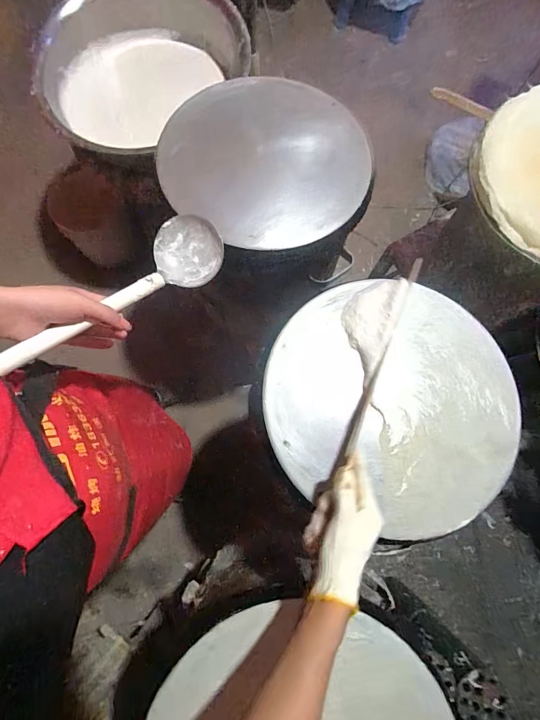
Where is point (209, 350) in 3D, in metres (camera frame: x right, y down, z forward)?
(-0.201, -0.033, 1.222)

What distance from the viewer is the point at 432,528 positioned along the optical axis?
0.489m

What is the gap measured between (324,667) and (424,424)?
315mm

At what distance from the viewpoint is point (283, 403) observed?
529mm

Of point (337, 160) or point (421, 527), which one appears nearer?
point (421, 527)

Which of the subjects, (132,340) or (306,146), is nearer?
(306,146)

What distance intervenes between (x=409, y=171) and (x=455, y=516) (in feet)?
5.192

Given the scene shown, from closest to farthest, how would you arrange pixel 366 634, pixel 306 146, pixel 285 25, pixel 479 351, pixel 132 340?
pixel 366 634 → pixel 479 351 → pixel 306 146 → pixel 132 340 → pixel 285 25

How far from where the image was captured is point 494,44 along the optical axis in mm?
1660

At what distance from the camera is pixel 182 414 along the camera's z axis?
1.399 meters

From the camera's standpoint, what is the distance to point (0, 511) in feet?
0.699

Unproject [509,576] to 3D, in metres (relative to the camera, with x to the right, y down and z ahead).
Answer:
(0.778, 0.700, 1.192)

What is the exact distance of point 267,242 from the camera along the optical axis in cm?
60.1

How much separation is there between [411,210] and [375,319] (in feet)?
4.223

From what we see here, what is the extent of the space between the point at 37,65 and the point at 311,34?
155.1cm

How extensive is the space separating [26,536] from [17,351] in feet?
0.705

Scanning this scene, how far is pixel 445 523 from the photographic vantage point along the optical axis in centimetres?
49.2

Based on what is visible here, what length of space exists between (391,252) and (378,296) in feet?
1.776

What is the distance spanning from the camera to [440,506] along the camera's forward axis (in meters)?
0.497

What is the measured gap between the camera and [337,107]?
0.675 meters

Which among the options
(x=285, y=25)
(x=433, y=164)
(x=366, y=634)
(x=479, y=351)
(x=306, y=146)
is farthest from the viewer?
(x=285, y=25)

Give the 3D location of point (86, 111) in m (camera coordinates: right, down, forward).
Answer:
(-0.484, -0.656, 0.952)

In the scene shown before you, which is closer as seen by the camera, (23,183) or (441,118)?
(23,183)
